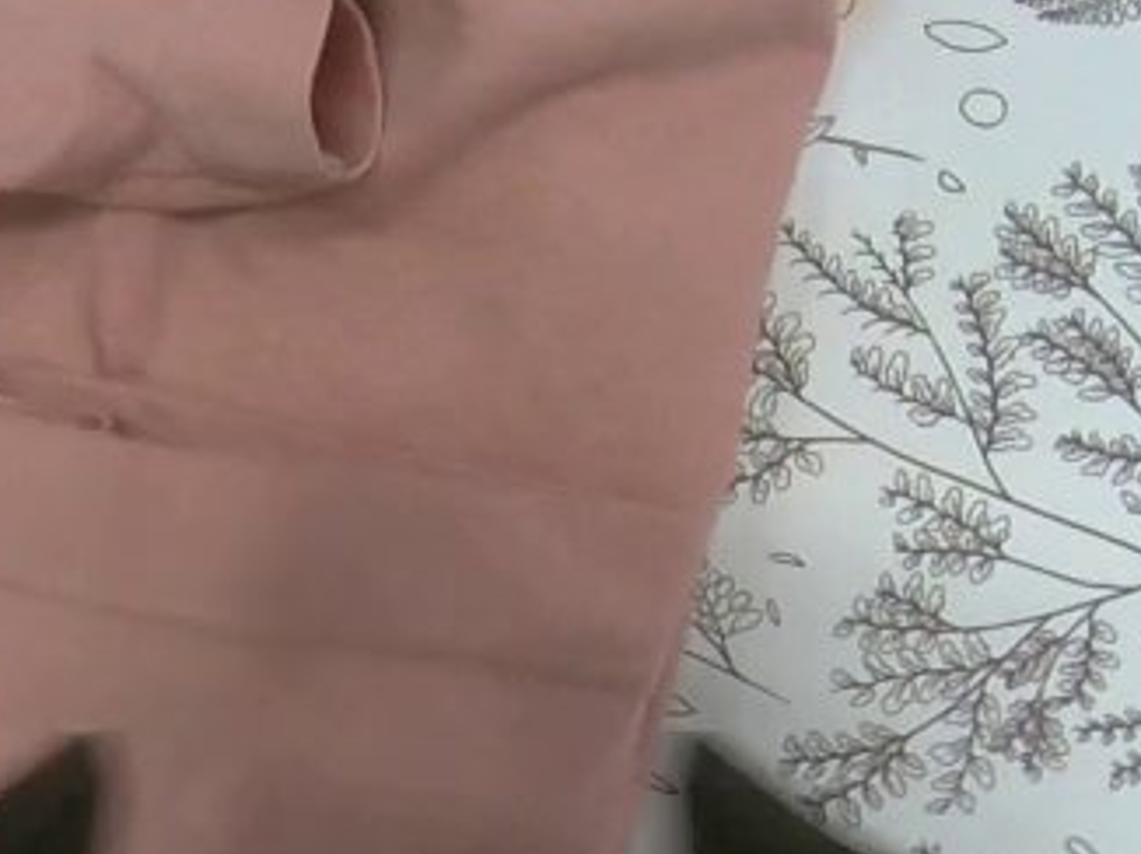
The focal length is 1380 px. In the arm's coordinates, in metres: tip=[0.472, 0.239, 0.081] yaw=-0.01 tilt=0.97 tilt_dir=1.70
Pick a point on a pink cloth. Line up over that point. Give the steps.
Pink cloth: at (85, 236)
Going straight down, the gripper lands at: (476, 743)
Offset right in the image ~ -0.064 m
Offset up in the image ~ 0.082 m
Image right, in the arm's axes = (cos(yaw), sin(yaw)) = (cos(-0.01), sin(-0.01)) = (1.000, -0.010)
Image up, in the arm's axes = (-sin(yaw), cos(yaw)) = (0.010, 1.000)
Move = offset right * image right + offset up * image up = -0.064 * (1.000, -0.010) + 0.082 * (0.010, 1.000) = (-0.063, 0.083) m
New position = tip + move = (0.472, 0.239) + (-0.063, 0.083) = (0.409, 0.322) m
Length of the move = sqrt((-0.063)**2 + 0.083**2) = 0.104 m
Lined up before moving (within 0.02 m)? 0.104 >= 0.02, so no
